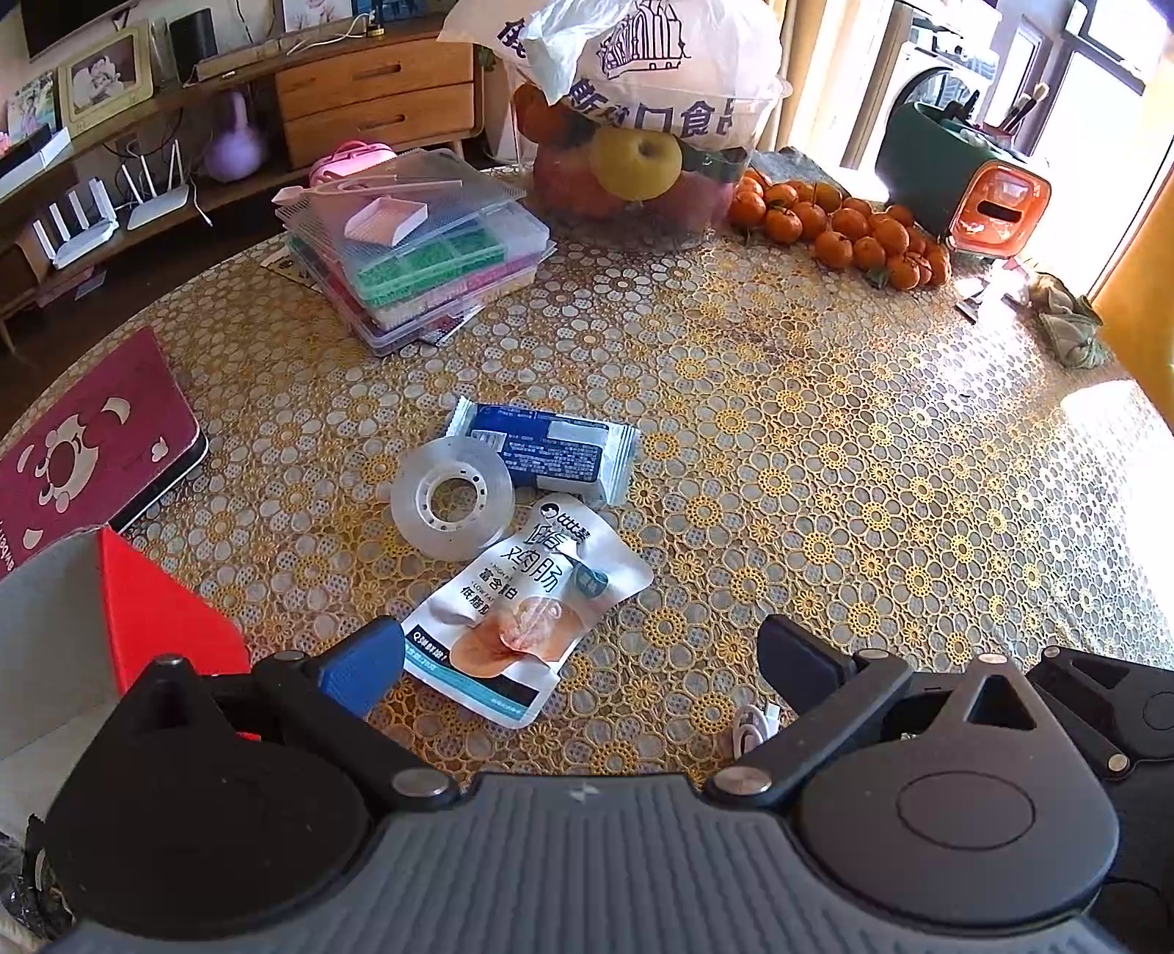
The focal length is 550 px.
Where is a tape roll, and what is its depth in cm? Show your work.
Location: (450, 459)
Edges: (452, 437), (452, 560)
Span in the image = 560 - 437 = 123 px
Actual span ~ 6.0 cm
Depth = focal length * actual span / span in the image = 550 * 6.0 / 123 = 26.8 cm
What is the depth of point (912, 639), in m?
0.247
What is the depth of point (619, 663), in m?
0.235
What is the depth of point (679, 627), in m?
0.246
